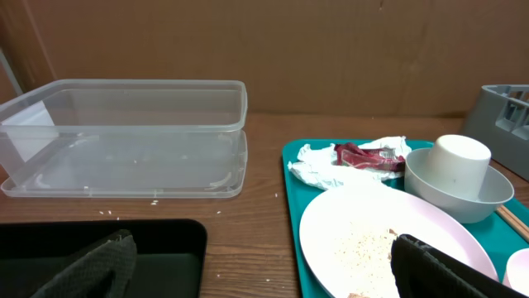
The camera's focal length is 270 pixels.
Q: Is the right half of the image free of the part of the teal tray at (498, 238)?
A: no
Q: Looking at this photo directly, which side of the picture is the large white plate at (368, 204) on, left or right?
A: right
